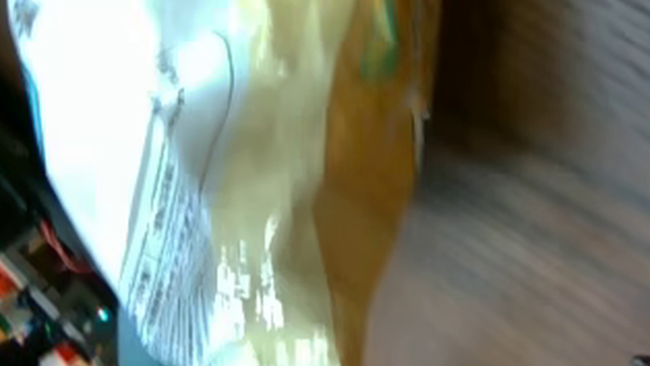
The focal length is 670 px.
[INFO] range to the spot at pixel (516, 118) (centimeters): 12
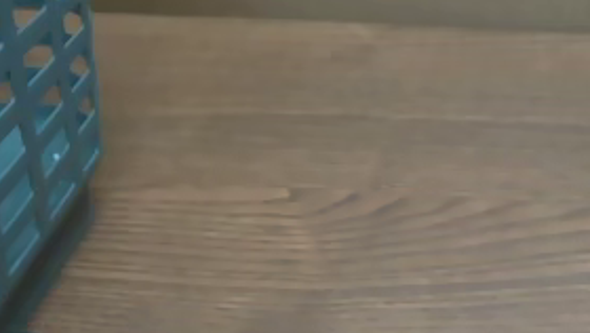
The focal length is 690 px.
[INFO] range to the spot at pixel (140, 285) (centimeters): 35
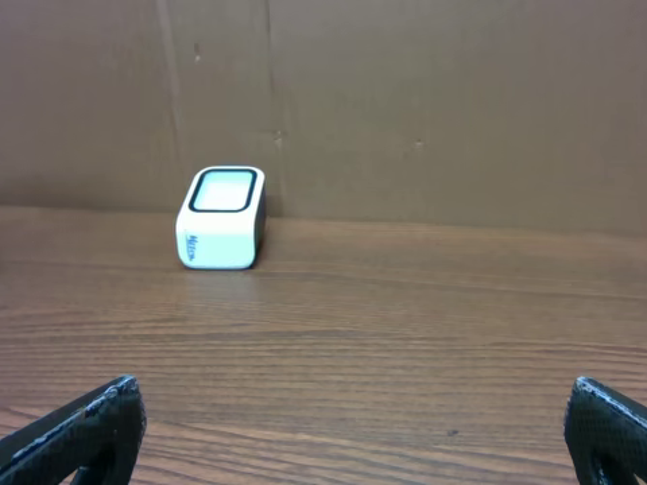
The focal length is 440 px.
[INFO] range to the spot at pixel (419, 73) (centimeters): 54
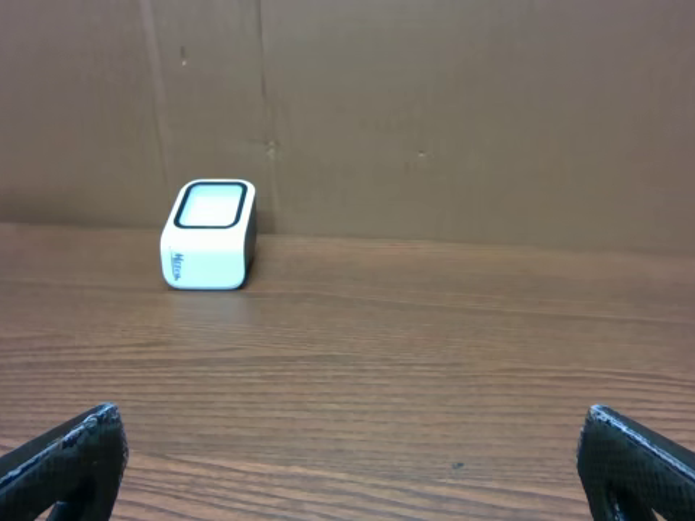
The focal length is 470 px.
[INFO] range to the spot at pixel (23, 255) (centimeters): 59
